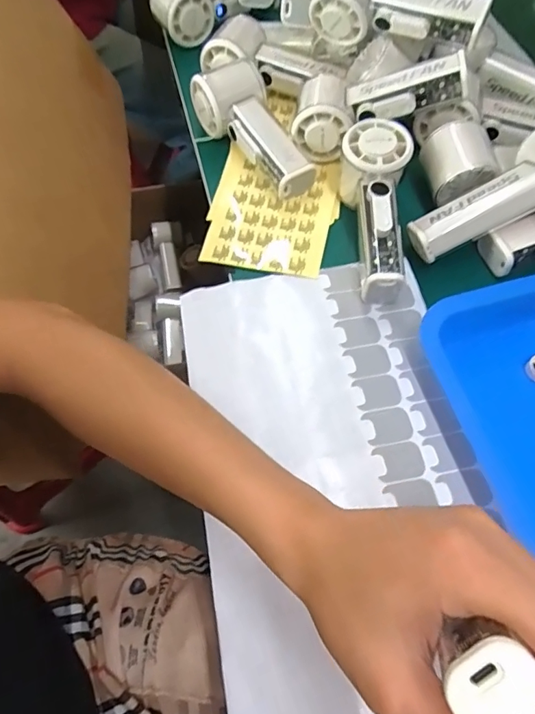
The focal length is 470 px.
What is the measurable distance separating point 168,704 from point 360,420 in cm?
26.3

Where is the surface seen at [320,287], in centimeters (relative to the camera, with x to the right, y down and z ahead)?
(4.4, -5.9, 39.8)

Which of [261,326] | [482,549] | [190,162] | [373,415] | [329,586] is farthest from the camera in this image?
[190,162]

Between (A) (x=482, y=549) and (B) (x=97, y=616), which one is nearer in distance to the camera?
(A) (x=482, y=549)

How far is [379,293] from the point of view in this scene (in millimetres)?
388

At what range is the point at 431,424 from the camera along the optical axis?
339 mm

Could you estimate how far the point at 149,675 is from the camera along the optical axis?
373 millimetres

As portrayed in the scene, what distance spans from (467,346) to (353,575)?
8.65 inches

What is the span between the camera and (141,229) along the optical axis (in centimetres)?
96.3

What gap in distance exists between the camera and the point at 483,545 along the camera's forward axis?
16.9 cm

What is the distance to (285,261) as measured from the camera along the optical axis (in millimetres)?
406

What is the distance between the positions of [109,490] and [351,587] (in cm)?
88.9

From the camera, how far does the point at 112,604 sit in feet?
1.320

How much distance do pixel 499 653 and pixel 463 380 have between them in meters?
0.231

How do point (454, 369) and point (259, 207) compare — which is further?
point (259, 207)

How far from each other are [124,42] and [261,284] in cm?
84.9

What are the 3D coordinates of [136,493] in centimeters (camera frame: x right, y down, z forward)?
(-27.1, 28.2, 98.8)

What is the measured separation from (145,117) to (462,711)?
1182mm

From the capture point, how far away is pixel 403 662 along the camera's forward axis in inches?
6.63

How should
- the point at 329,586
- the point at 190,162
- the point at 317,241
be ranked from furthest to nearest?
the point at 190,162 > the point at 317,241 > the point at 329,586

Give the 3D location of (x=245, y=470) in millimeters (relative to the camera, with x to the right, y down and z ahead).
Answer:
(-11, 56, 236)

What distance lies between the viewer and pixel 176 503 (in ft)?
3.277
